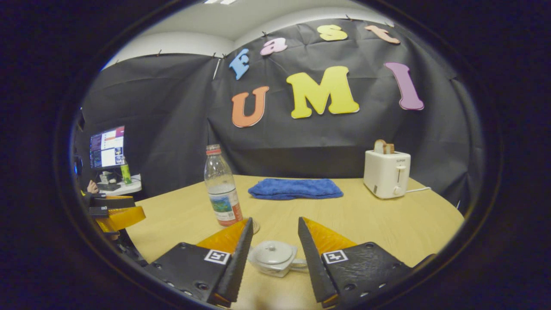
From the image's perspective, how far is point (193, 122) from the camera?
0.933 meters

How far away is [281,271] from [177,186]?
119.9 centimetres

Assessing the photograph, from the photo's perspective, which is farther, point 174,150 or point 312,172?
point 174,150

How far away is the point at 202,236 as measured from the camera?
0.273 metres

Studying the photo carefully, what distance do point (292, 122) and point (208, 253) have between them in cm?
76.6

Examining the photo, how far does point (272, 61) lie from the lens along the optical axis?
0.707 m

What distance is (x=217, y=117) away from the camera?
3.281 ft

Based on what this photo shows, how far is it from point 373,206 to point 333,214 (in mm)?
140

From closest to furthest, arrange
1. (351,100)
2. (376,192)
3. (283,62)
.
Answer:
(376,192), (351,100), (283,62)

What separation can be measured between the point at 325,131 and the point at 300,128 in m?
0.136

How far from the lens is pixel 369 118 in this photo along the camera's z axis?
20.45 inches

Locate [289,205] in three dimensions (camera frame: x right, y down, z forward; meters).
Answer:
(0.052, 0.136, 0.443)

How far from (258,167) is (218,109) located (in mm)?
632

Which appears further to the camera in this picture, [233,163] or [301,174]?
[233,163]

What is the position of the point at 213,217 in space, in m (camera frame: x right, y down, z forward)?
(-0.177, 0.168, 0.373)

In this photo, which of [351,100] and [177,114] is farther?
[177,114]

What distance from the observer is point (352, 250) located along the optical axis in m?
0.067

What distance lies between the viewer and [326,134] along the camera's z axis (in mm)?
660

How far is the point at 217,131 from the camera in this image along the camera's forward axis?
104.1 centimetres

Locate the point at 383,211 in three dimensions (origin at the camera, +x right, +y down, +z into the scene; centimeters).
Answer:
(31.2, 14.0, 29.2)

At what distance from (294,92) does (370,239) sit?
2.666 feet

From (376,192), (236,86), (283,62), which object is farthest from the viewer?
(236,86)

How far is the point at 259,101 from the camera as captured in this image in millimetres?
819
